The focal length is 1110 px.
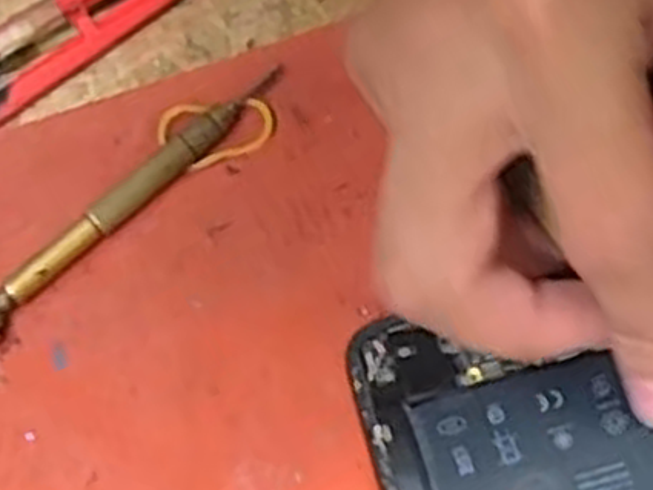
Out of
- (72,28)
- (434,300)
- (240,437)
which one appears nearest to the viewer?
(434,300)

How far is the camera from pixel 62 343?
0.289 m

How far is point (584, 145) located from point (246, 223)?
0.121 meters

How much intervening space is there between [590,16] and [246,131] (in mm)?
132

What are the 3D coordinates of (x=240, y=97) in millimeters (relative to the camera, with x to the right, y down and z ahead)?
(-24, -41, 314)

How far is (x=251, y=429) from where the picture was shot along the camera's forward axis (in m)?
0.272

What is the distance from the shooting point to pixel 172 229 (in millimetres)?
301

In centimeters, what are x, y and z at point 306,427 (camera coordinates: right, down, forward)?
(-0.5, 4.5, 27.0)

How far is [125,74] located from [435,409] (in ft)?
0.476

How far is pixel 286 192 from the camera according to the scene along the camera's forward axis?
0.993 feet

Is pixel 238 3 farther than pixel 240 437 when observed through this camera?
Yes

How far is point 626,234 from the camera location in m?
0.203

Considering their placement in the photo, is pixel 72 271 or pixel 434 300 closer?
pixel 434 300

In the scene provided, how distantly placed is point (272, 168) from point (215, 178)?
0.63 inches

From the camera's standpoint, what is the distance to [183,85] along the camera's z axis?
0.320 m

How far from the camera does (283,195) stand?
0.302 metres

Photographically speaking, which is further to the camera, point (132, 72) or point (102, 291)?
point (132, 72)

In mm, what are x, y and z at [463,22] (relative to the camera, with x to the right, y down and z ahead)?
(26, -42, 212)

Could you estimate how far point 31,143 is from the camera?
319 millimetres

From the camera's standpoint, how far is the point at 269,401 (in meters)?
0.275

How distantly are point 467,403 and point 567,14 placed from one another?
3.97 inches

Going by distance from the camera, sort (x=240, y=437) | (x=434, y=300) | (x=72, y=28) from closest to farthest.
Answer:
(x=434, y=300)
(x=240, y=437)
(x=72, y=28)

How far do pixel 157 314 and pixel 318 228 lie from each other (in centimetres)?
4.8
